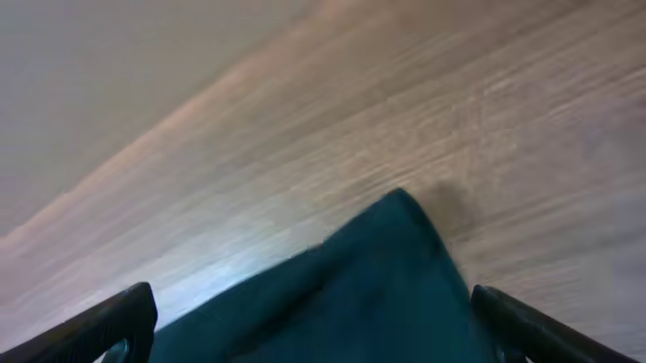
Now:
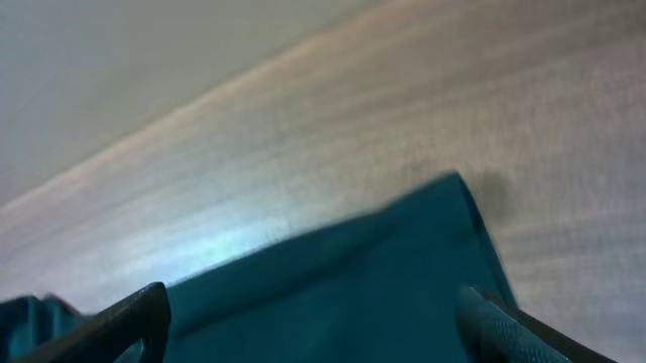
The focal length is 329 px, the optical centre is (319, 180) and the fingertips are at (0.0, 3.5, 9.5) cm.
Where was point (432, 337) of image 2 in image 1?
out of view
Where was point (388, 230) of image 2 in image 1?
[342, 261]
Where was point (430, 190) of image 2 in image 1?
[376, 212]
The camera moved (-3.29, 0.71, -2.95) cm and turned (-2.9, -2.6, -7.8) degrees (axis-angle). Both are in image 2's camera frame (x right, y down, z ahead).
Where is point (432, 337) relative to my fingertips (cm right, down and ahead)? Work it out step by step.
Same point in image 1: out of view, so can't triangulate
Depth by eye ≈ 19.6 cm
Right of the camera = (x − centre x) × depth ÷ focal length = (432 − 319) × 19.6 ÷ 329 = 6.7 cm
Down from the camera = (y − centre y) × depth ÷ focal length = (337 − 180) × 19.6 ÷ 329 = 9.4 cm
From the fingertips = (right, down, depth) − fingertips = (6.7, 9.4, 19.6) − (0.0, 3.5, 9.5) = (6.7, 5.9, 10.1) cm
Between the fingers? no
